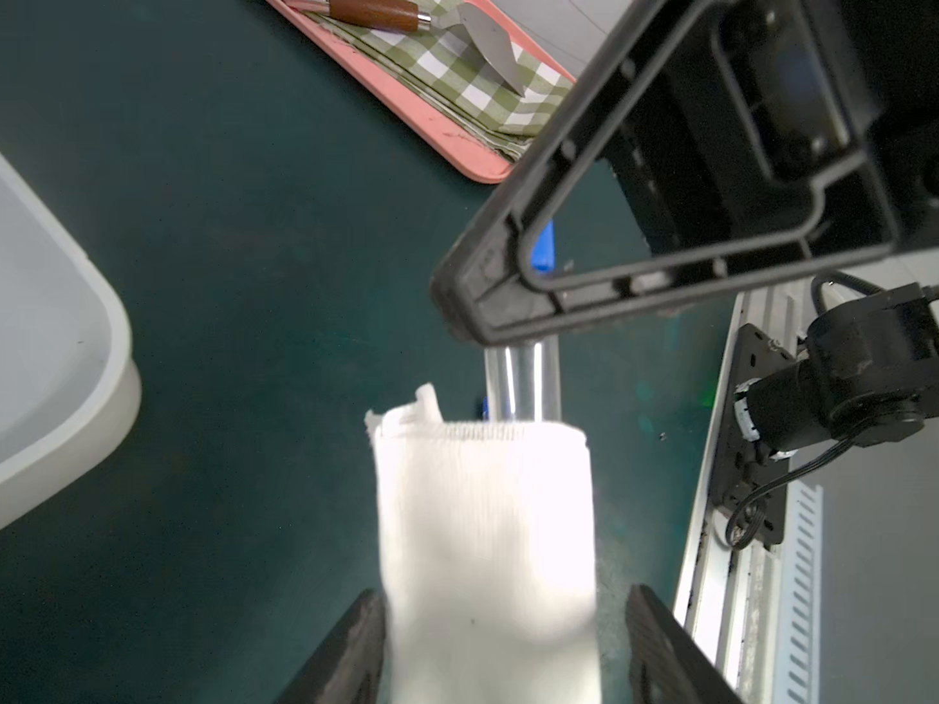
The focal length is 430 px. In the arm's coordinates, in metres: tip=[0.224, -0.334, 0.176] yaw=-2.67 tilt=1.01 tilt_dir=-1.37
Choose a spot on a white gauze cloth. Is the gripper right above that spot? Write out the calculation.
White gauze cloth: at (488, 567)
Going straight down, the gripper lands at: (505, 617)
Error right in the picture ≈ -0.009 m
Error up in the picture ≈ 0.008 m
Picture right, in the arm's axes = (cos(yaw), sin(yaw)) = (cos(-2.67), sin(-2.67)) = (-0.891, -0.454)
Picture up, in the arm's axes = (-sin(yaw), cos(yaw)) = (0.454, -0.891)
Move = error right * picture right + error up * picture up = -0.009 * (-0.891, -0.454) + 0.008 * (0.454, -0.891) = (0.012, -0.003) m
New position = tip + move = (0.224, -0.334) + (0.012, -0.003) = (0.236, -0.337) m
Length of the move = sqrt(0.012^2 + (-0.003)^2) = 0.012 m
Lined up (within 0.02 m)? 0.012 < 0.02, so yes
